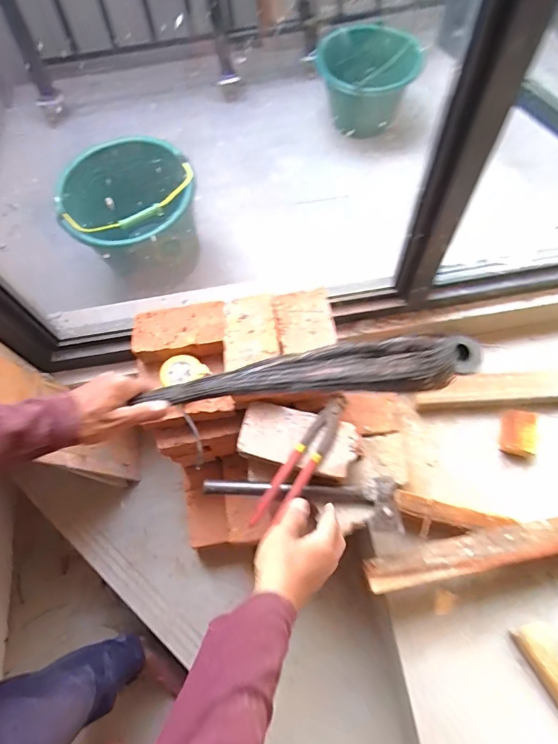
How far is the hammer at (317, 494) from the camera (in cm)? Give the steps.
Opposite edges: (202, 486), (396, 507)
True size across the line of sight ≈ 28.0 cm
Size in the image = √((396 − 202)² + (507 − 486)²) = 195 px
Focal length ≈ 440 px
Depth = focal length × true size ÷ size in the image = 440 × 28.0 ÷ 195 = 63.2 cm
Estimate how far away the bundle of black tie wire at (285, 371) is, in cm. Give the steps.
Opposite edges: (161, 387), (473, 373)
True size across the line of sight ≈ 33.8 cm
Size in the image = √((473 − 161)² + (387 − 373)²) = 312 px
Depth = focal length × true size ÷ size in the image = 440 × 33.8 ÷ 312 = 47.7 cm
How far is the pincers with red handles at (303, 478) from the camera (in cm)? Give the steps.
Opposite edges: (341, 396), (256, 524)
True size across the line of sight ≈ 21.7 cm
Size in the image = √((341 − 256)² + (524 − 396)²) = 154 px
Depth = focal length × true size ÷ size in the image = 440 × 21.7 ÷ 154 = 62.0 cm
